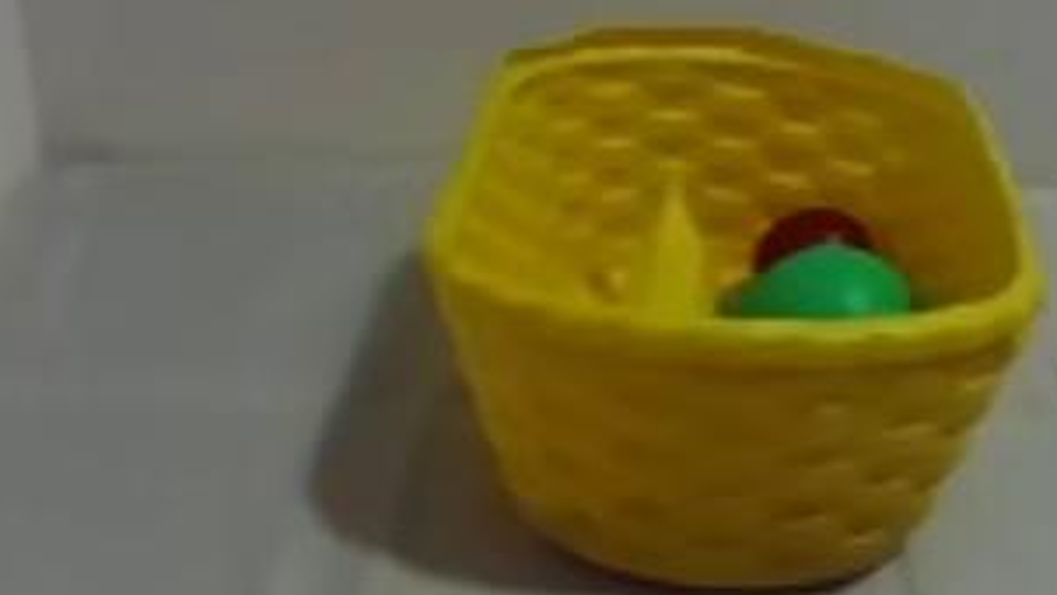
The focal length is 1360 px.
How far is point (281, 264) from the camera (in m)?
0.621
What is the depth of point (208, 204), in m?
0.675
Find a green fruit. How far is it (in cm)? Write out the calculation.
Position in the image: (831, 285)
Edges: (750, 280), (904, 280)
Apparent size = 904 − 750 = 154 px
Actual size ≈ 5.9 cm
Depth = focal length × actual size / apparent size = 1360 × 5.9 / 154 = 52.1 cm
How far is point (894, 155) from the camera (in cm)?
54.7
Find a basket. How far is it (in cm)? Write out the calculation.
Position in the image: (722, 449)
Edges: (442, 308), (1037, 308)
Apparent size = 1037 − 442 = 595 px
Actual size ≈ 17.6 cm
Depth = focal length × actual size / apparent size = 1360 × 17.6 / 595 = 40.2 cm
